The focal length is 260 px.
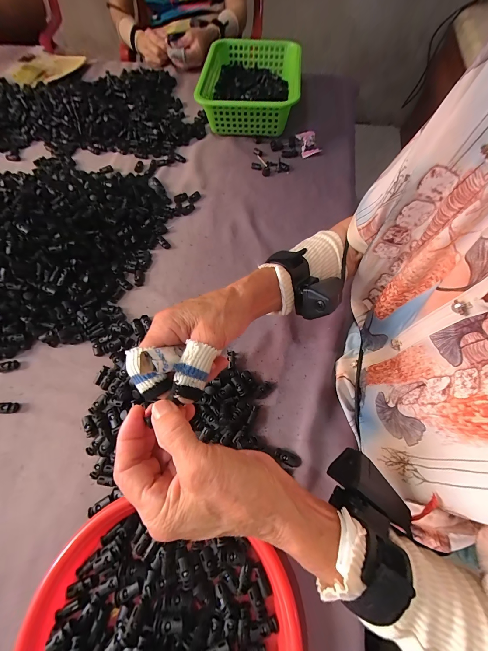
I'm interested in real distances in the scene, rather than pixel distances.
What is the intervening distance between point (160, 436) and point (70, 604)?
26.4 cm

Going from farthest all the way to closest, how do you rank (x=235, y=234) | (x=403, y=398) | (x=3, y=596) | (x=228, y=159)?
(x=228, y=159) > (x=235, y=234) > (x=3, y=596) > (x=403, y=398)

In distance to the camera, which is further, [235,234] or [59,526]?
[235,234]

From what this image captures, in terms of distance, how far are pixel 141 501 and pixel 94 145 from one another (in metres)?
0.724

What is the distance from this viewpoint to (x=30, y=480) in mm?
315

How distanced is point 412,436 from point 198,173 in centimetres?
58.7

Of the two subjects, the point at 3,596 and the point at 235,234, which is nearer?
the point at 3,596

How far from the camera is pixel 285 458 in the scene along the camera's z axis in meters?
0.320

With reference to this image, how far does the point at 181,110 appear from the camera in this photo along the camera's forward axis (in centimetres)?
66.2

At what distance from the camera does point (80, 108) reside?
0.592m

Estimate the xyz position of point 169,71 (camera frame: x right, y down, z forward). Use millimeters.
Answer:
(-205, -699, 717)

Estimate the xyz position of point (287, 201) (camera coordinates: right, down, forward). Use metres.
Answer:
(0.088, -0.251, 0.525)

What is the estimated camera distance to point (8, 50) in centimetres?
73.7

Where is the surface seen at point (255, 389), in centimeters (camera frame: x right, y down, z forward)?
(1.6, 8.8, 35.5)

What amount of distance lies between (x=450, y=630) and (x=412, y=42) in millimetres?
1826

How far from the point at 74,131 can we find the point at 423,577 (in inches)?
35.66

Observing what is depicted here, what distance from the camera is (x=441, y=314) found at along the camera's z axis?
0.214 metres

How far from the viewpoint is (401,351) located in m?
0.270

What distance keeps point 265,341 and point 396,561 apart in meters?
0.268

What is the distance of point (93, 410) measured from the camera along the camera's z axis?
0.345 metres

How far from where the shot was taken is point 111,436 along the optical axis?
319 mm

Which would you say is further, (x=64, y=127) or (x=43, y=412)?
(x=64, y=127)

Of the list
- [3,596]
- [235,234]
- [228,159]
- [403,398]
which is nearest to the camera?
[403,398]
